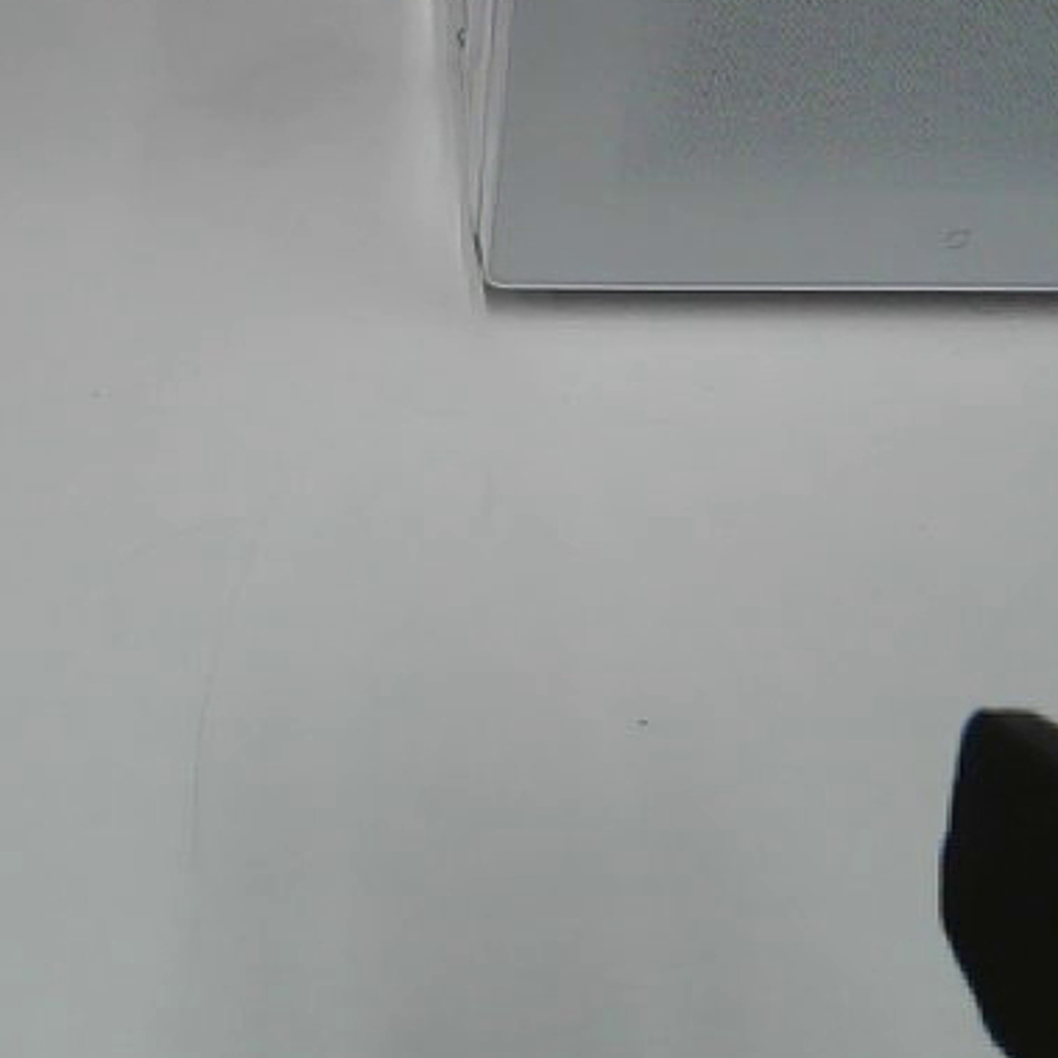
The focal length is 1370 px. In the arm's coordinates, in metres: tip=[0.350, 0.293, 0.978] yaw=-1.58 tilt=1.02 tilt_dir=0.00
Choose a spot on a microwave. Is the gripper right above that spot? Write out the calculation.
Microwave: pixel (900, 104)
Spot straight below the gripper: below the picture
Gap right in the picture ≈ 0.167 m
Gap up in the picture ≈ 0.361 m
Picture right, in the arm's axes = (cos(yaw), sin(yaw)) = (cos(-1.58), sin(-1.58)) = (-0.009, -1.000)
Picture up, in the arm's axes = (-sin(yaw), cos(yaw)) = (1.000, -0.009)
Move = gap right × picture right + gap up × picture up = 0.167 × (-0.009, -1.000) + 0.361 × (1.000, -0.009) = (0.359, -0.170) m
Goal = tip + move = (0.350, 0.293) + (0.359, -0.170) = (0.709, 0.123) m
Distance to move = √(0.359² + (-0.170)²) = 0.397 m
Lined up (within 0.02 m)? 0.397 ≥ 0.02, so no
